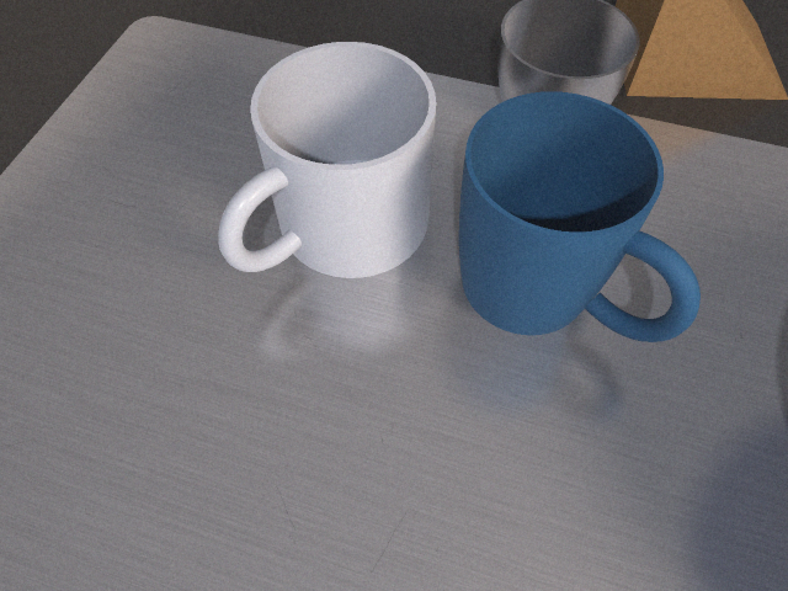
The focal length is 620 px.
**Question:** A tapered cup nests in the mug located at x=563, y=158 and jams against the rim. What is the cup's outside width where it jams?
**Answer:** Roughly 0.07 m

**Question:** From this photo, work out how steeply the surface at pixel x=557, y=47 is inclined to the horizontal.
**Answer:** Roughly 77 deg

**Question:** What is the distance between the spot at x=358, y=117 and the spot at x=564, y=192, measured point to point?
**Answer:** Roughly 0.11 m

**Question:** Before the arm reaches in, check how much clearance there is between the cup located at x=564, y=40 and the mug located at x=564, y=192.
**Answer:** Roughly 0.05 m

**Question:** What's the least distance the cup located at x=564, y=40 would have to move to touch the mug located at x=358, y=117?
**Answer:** Roughly 0.06 m

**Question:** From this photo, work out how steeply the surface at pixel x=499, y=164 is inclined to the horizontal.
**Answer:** Roughly 87 deg

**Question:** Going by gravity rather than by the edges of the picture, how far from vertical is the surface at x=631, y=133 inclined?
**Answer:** Roughly 1 deg

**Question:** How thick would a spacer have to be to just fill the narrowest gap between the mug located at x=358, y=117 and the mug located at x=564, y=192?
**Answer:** Roughly 0.02 m

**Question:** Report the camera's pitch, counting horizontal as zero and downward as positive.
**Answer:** Roughly 59 deg

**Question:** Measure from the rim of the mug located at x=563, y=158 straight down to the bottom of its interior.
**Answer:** Roughly 0.08 m

